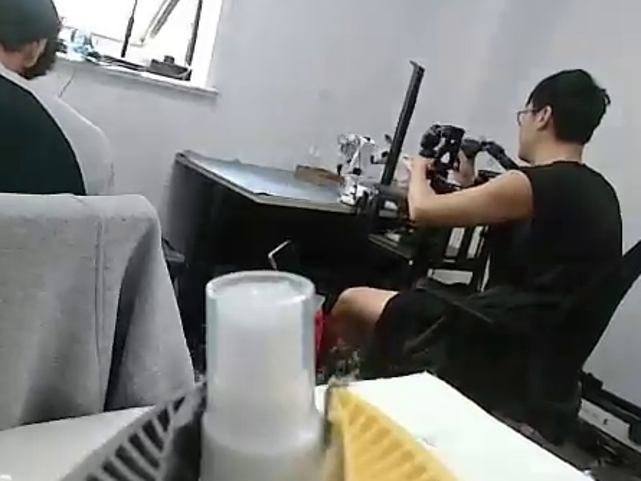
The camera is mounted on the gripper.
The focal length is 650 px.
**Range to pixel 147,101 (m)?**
It's 2.336 metres away.

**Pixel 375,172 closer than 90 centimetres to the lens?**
no

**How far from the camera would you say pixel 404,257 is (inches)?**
It's about 79.2 inches away.

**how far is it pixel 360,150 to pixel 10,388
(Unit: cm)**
Around 195.6 centimetres.

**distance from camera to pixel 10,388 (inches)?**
The depth is 19.5 inches.

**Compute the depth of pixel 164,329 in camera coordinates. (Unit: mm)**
Looks like 578 millimetres.

